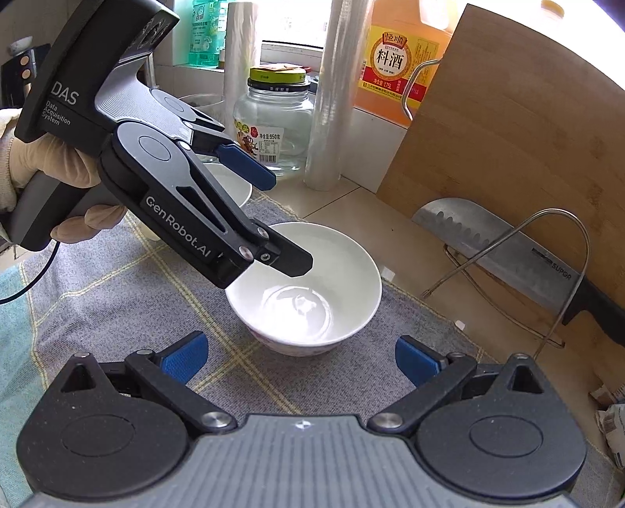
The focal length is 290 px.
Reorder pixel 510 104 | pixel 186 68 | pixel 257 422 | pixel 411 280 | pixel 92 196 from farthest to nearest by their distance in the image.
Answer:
pixel 186 68 → pixel 411 280 → pixel 510 104 → pixel 92 196 → pixel 257 422

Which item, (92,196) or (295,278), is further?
(295,278)

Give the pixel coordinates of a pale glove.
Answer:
[50,164]

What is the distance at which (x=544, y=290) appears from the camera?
191 mm

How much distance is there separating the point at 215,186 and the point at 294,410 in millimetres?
155

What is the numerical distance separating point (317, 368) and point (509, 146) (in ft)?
0.832

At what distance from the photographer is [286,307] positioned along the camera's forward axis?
239 mm

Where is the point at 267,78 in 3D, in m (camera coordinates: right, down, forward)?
(-0.043, -0.230, 0.296)

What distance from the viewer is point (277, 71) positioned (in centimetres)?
29.2

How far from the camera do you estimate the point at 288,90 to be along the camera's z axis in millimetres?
306

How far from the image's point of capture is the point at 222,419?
0.182 feet

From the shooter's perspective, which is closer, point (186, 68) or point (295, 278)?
point (295, 278)

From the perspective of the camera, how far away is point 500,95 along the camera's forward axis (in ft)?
0.607

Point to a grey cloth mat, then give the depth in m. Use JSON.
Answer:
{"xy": [129, 308], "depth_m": 0.222}

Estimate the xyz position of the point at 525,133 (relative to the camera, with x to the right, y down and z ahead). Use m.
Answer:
(0.197, -0.120, 0.181)

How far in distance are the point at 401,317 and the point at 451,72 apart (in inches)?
9.60

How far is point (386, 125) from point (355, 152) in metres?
0.065

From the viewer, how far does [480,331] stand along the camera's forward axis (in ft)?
0.822

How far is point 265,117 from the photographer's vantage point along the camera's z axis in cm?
32.4
